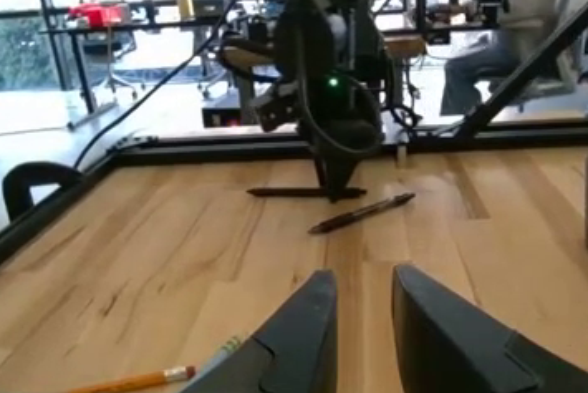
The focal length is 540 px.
TCP correction for the orange pencil (meters; positive means right and up) = -0.134, -0.180
